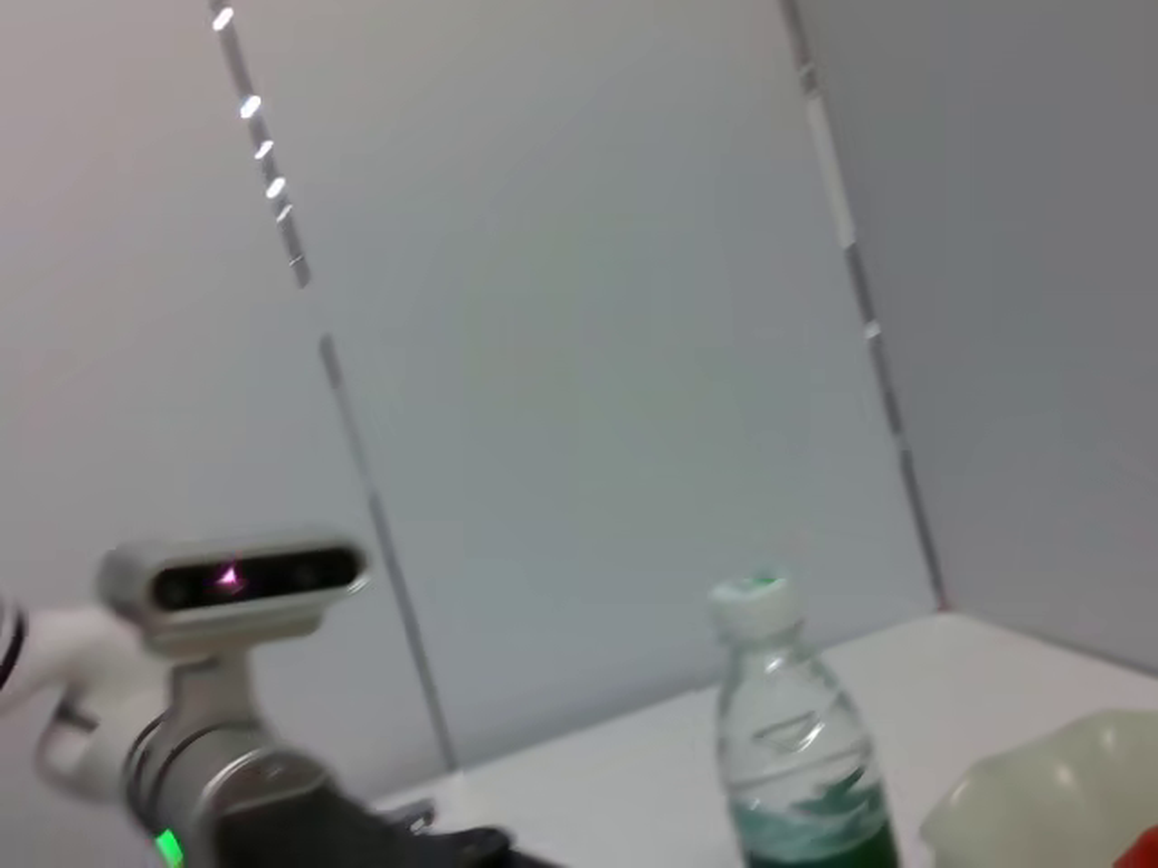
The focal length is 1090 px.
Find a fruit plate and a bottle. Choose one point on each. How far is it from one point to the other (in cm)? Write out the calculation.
Fruit plate: pixel (1068, 800), depth ≈ 48.4 cm
Bottle: pixel (793, 749), depth ≈ 40.3 cm
Difference across the image ≈ 14.2 cm
Depth difference = 48.4 - 40.3 = 8.1 cm
Total distance = sqrt(difference across the image^2 + depth difference^2) = sqrt(14.2^2 + 8.1^2) = 16.3 cm
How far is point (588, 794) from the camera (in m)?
0.707
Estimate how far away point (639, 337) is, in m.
0.836
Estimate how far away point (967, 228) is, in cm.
72.4
